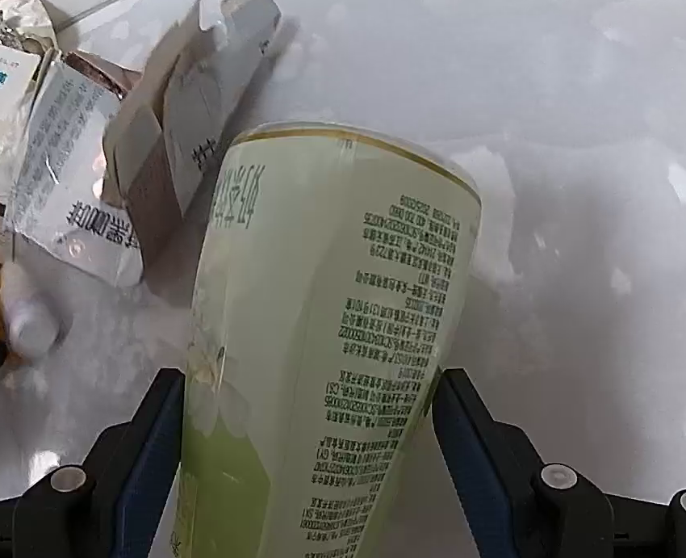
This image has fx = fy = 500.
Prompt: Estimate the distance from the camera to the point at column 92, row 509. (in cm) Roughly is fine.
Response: 7

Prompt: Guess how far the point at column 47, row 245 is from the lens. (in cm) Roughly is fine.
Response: 19

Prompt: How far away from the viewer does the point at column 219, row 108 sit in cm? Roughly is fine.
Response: 19

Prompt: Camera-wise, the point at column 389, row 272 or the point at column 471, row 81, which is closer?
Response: point at column 389, row 272

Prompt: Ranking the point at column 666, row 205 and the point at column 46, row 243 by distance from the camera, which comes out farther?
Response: point at column 46, row 243

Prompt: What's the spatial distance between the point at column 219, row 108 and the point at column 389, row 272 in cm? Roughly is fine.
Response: 13

